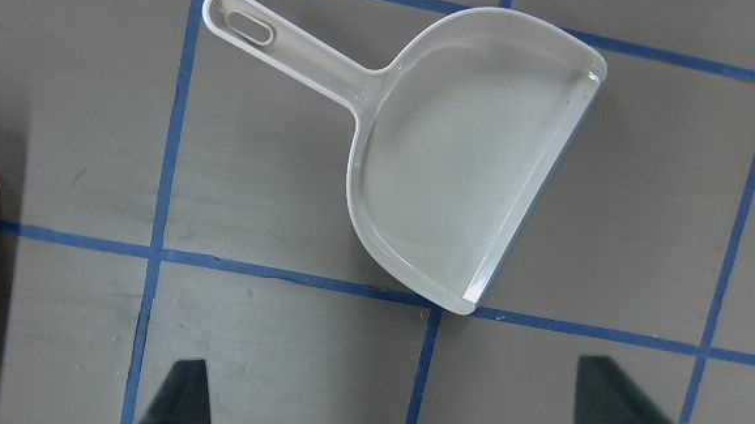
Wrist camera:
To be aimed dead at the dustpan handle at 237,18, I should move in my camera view up.
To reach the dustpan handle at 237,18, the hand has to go left.
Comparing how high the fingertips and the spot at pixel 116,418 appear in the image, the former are higher.
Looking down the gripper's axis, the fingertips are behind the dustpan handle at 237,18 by 33.1 centimeters.
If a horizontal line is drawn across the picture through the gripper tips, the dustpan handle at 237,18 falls above it.
